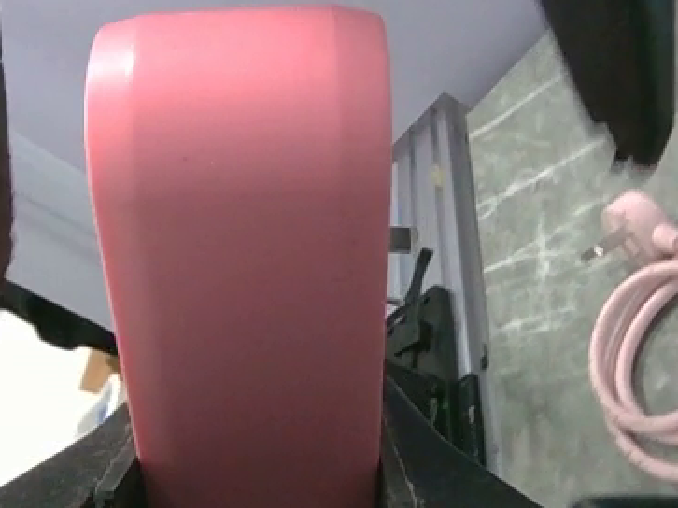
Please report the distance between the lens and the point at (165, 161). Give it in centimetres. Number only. 7.9
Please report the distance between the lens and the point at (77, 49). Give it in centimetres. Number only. 67.6
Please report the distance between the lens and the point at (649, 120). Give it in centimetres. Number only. 11.0
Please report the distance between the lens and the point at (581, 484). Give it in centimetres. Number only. 37.9
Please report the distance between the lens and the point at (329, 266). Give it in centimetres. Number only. 8.5
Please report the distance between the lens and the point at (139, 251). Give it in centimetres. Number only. 8.3
